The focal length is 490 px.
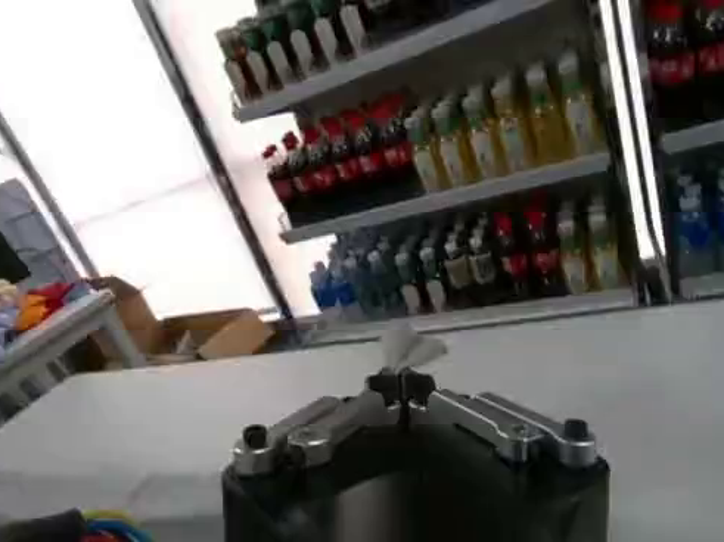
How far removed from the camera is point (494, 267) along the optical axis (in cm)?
124.0

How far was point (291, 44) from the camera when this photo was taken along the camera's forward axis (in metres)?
1.233

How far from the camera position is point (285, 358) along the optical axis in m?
0.554

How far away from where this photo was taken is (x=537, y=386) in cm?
35.5

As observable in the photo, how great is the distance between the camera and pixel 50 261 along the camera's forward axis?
286.2cm

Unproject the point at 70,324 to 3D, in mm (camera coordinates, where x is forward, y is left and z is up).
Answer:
(1225, 714, -132)

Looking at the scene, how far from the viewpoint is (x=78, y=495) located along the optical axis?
0.461m

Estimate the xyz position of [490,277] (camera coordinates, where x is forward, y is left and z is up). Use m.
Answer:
(1.239, -0.330, -0.017)

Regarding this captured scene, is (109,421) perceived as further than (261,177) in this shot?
No

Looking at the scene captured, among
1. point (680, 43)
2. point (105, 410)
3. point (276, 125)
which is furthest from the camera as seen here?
point (276, 125)

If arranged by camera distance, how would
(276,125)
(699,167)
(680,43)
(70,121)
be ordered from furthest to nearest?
(70,121), (276,125), (699,167), (680,43)

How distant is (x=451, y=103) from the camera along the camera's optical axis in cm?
115.2

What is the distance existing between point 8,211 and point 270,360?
2.851m

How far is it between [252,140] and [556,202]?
1305 millimetres

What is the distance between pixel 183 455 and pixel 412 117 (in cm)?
96.0

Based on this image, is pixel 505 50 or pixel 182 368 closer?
pixel 182 368

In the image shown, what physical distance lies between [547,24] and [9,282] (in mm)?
1607

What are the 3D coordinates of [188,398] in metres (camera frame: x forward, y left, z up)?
(0.560, 0.196, -0.144)

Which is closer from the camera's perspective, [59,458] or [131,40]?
[59,458]

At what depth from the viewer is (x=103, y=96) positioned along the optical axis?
228.2 centimetres

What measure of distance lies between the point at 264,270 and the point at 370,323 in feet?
3.386

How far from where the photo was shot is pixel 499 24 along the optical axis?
4.241 ft

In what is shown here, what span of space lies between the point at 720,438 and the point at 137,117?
8.116 ft
